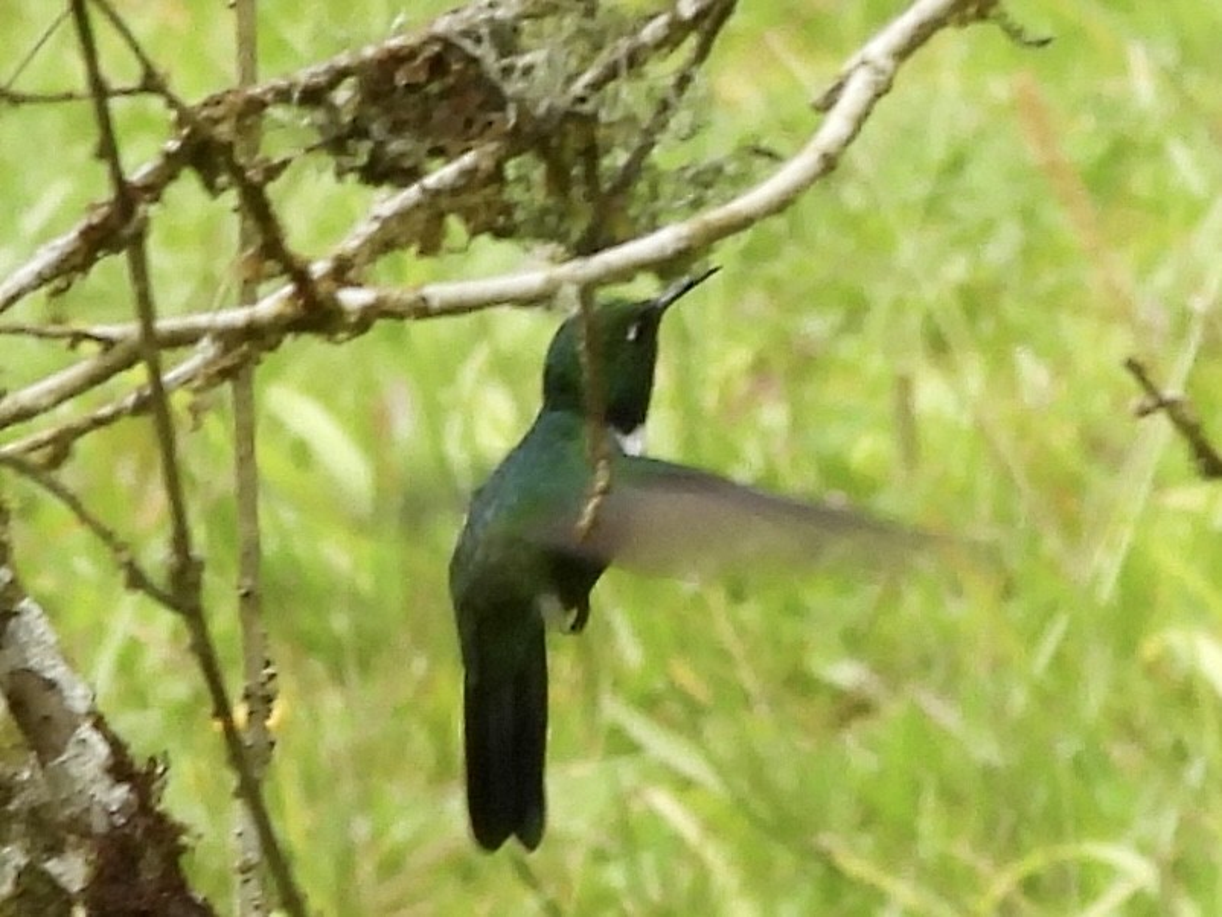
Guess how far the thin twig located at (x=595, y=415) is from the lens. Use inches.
around 17.7 in

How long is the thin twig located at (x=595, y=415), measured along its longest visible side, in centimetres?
around 3.5 cm

